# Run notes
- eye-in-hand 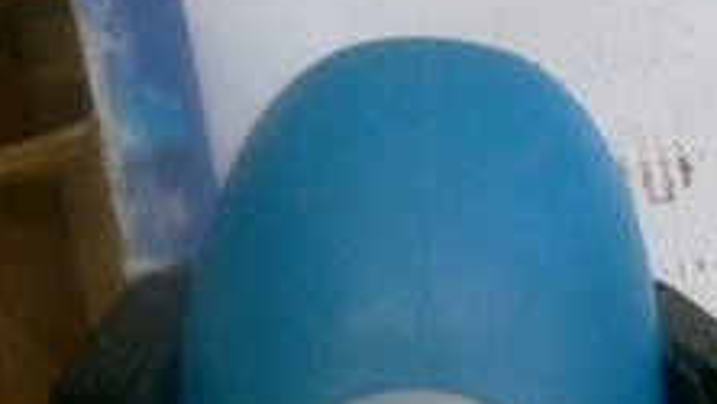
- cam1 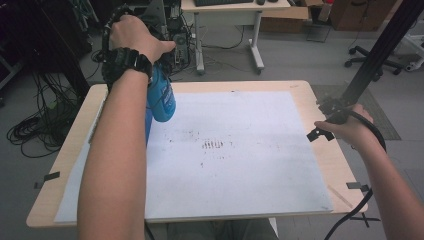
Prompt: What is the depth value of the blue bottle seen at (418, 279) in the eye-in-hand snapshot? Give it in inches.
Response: 2.9

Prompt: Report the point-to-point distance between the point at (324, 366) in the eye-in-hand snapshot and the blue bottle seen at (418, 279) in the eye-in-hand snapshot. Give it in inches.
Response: 0.5

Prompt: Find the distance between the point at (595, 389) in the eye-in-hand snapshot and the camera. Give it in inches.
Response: 2.9

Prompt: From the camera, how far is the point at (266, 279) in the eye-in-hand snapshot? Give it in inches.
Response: 3.0

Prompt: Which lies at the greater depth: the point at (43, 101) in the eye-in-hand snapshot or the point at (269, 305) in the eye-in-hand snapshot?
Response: point at (43, 101) in the eye-in-hand snapshot

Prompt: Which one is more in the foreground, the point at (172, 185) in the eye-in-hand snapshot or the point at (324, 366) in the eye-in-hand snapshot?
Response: point at (324, 366) in the eye-in-hand snapshot

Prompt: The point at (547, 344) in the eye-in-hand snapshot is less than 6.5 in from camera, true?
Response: Yes

